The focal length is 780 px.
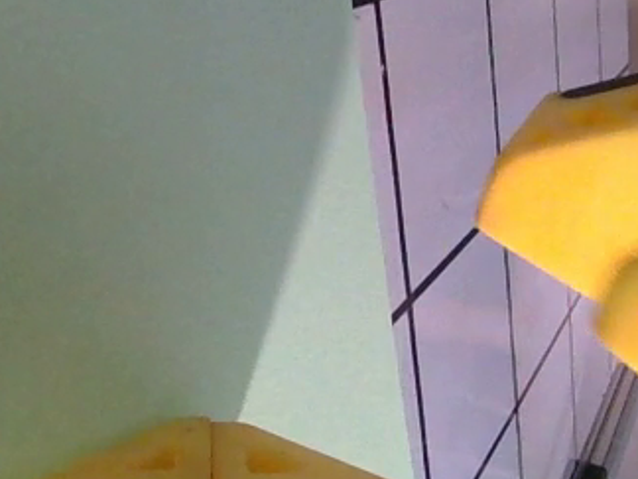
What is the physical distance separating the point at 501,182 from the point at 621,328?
0.041 metres

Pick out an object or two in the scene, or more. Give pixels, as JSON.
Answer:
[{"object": "paper", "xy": [18, 56]}]

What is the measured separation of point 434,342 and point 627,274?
172 mm

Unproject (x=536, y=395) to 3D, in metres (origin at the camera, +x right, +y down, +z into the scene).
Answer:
(0.106, 0.076, 0.416)

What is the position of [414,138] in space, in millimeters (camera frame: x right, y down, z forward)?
(31, -33, 263)

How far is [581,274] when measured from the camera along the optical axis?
6.53 inches

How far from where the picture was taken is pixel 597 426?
550 millimetres

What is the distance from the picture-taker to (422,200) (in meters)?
0.273

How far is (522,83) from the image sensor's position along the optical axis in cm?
36.4

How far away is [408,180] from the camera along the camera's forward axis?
26.2 centimetres

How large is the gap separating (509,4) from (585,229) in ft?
0.676

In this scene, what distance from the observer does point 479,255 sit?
12.87 inches

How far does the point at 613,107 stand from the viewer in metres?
0.167

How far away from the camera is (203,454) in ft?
0.268
